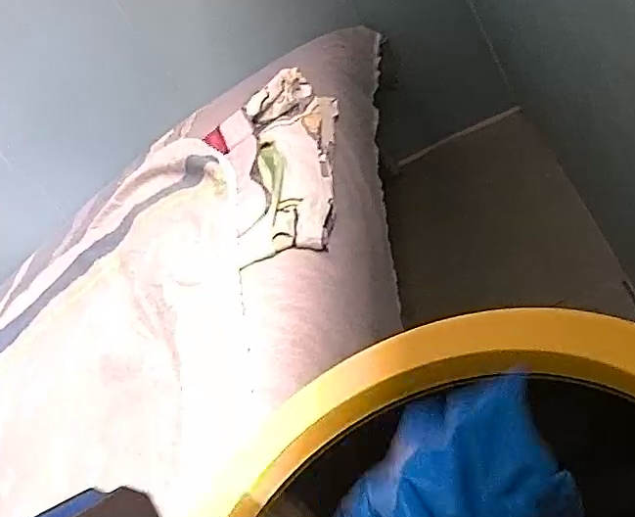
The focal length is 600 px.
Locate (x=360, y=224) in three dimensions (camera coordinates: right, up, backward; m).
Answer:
(0.051, 0.041, -0.730)

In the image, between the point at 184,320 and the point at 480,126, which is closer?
the point at 184,320

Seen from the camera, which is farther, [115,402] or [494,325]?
[115,402]

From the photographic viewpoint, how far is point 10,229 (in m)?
2.006

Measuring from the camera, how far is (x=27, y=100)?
1.754 metres

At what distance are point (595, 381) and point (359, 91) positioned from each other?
1.102 m

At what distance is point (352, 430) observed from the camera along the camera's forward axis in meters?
0.271

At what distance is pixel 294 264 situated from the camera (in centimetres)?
61.0

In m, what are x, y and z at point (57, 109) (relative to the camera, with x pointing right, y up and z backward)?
(-0.852, 0.505, -1.772)

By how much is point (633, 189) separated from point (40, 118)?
1.770 metres

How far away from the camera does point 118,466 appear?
0.497 m

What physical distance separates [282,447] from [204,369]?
233 mm

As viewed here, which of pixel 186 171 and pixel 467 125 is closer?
pixel 186 171

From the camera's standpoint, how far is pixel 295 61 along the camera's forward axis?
1512 mm

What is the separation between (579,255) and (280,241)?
2.231 feet

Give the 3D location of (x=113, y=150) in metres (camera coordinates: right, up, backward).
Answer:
(-0.666, 0.366, -1.853)

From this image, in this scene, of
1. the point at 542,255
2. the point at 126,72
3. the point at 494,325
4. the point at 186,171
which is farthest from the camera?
the point at 126,72

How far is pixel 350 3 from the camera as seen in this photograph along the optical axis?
5.201ft

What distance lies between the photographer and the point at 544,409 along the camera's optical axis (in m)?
0.233

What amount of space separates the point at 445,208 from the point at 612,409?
1.308 meters

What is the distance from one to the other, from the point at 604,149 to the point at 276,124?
1.613ft

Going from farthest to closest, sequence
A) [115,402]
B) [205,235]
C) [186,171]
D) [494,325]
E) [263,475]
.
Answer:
1. [186,171]
2. [205,235]
3. [115,402]
4. [263,475]
5. [494,325]

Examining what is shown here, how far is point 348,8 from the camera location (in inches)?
62.76
